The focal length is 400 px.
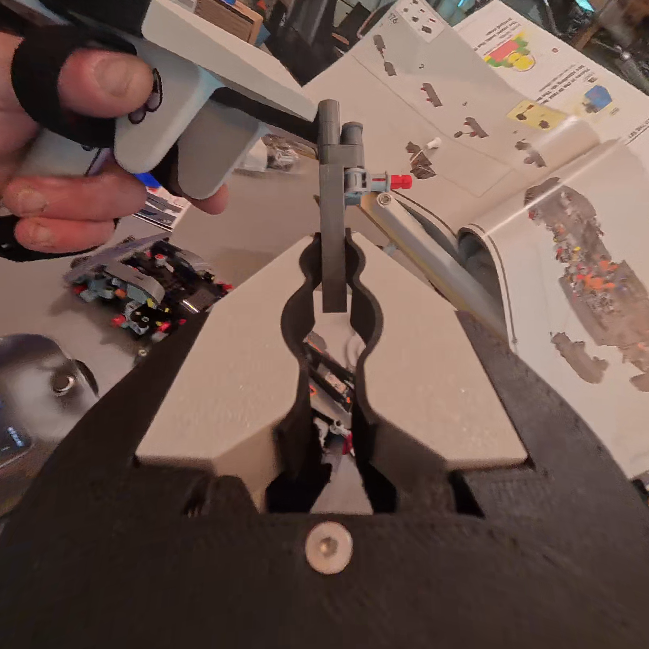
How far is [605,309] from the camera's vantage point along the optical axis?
316 millimetres

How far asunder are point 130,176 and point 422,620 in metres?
0.210

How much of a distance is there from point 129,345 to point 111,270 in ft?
0.211

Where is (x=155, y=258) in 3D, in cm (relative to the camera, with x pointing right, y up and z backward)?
(-15.8, 6.4, -37.2)

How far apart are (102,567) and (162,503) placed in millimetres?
10

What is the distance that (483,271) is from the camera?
326 mm

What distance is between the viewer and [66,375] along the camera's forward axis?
28.0 centimetres

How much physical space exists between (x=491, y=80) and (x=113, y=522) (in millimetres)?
483

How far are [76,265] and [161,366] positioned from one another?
1.036ft

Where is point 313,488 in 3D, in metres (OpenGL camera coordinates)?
(-0.008, -0.120, -0.319)

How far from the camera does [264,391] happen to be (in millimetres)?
77

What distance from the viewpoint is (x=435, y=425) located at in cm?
7.1

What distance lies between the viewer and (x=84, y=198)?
6.80 inches

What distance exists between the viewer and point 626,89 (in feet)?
1.247

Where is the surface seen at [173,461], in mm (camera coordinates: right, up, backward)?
(-24, -21, -67)

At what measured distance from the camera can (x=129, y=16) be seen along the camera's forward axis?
0.399ft

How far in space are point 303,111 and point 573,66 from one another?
0.438m

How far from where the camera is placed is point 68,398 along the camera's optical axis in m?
0.274
